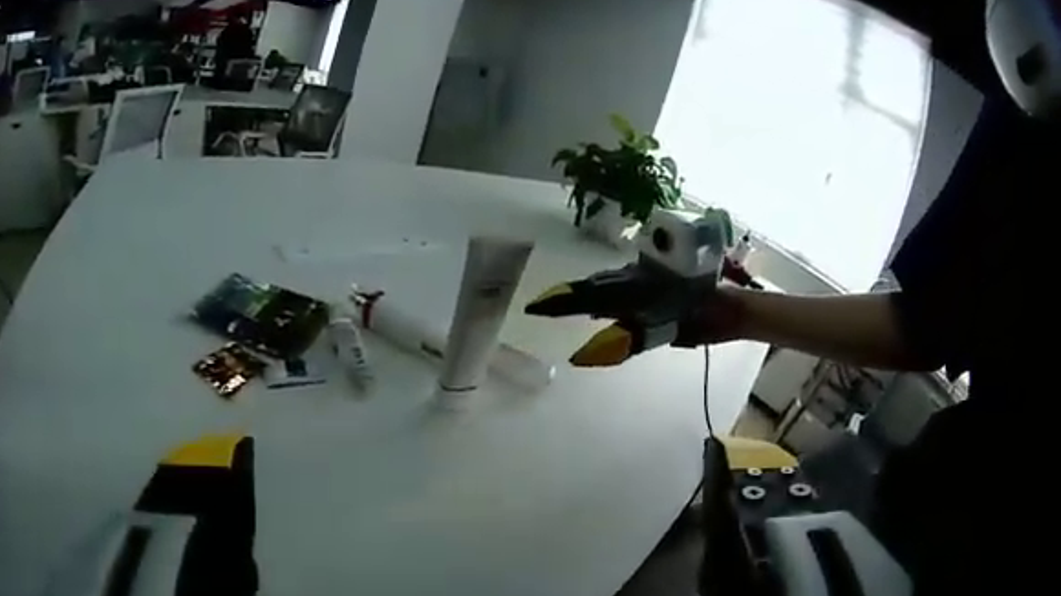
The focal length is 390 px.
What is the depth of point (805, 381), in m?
1.698
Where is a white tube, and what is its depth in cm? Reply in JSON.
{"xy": [498, 260], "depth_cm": 30.5}
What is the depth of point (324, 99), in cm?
200.1
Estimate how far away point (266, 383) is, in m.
0.320
